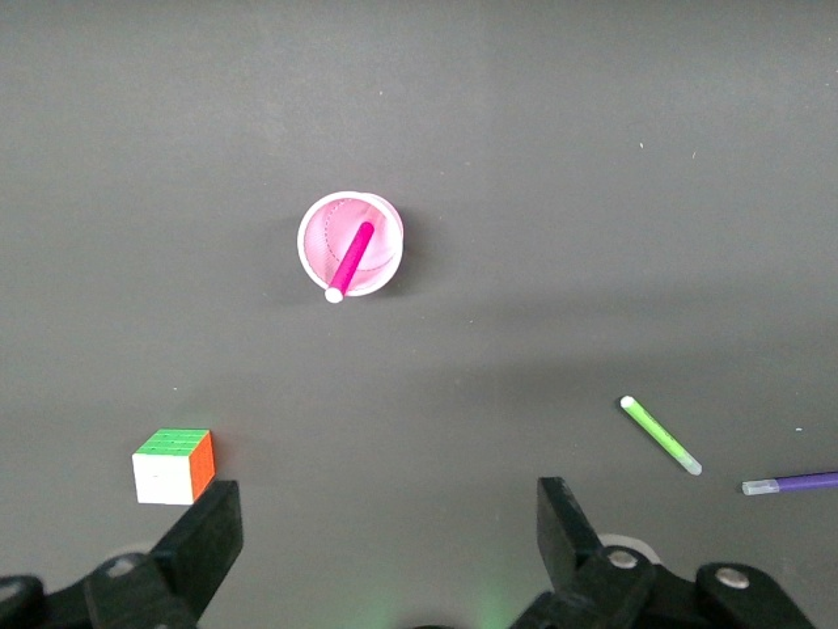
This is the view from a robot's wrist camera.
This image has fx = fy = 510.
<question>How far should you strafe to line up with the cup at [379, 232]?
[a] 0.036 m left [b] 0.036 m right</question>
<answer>a</answer>
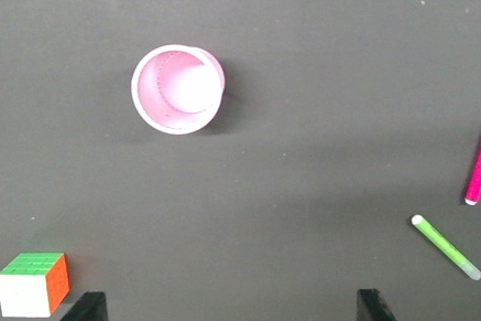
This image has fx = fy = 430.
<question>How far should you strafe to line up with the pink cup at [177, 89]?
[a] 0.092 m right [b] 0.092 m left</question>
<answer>b</answer>
